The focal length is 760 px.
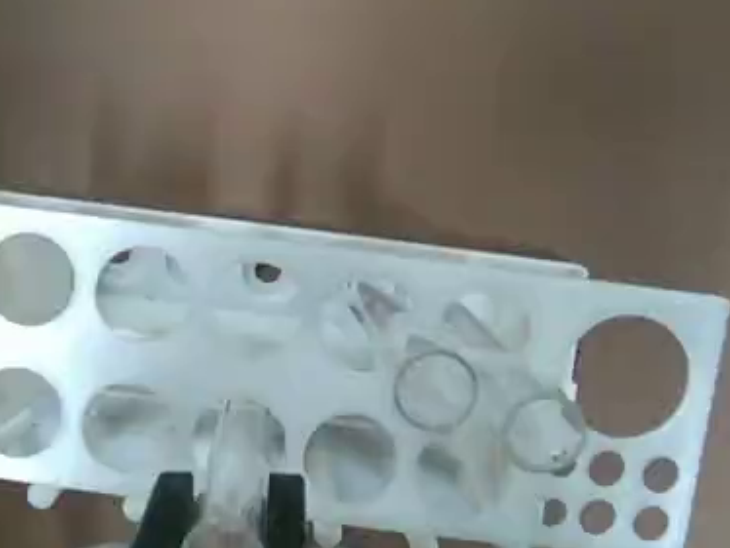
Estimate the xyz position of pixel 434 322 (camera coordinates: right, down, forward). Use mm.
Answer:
(17, 12, 190)

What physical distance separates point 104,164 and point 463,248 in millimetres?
135

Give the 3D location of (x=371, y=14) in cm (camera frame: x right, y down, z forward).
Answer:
(0.2, -9.3, 27.3)

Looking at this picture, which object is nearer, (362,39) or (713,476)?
(362,39)

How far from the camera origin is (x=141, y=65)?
26.7 centimetres

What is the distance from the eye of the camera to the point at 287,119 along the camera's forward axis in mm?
274

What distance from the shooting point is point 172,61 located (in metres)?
0.27

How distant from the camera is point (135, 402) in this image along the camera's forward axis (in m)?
0.19

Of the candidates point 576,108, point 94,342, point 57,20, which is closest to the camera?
point 94,342

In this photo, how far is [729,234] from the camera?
0.964 feet

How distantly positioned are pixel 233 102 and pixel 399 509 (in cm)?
15.5

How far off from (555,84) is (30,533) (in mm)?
260

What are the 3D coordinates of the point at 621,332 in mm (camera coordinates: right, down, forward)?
(95, 22, 296)

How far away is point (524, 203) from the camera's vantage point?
28.5 cm

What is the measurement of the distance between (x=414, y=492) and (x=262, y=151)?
13.8 centimetres

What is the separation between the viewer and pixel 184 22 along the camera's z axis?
26.7cm

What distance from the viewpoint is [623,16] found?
0.28m

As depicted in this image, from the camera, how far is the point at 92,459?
7.15 inches

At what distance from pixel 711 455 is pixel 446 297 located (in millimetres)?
169

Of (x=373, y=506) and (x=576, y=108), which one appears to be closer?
(x=373, y=506)

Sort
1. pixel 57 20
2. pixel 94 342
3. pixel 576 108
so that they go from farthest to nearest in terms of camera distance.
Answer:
1. pixel 576 108
2. pixel 57 20
3. pixel 94 342

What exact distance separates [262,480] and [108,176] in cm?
15.6
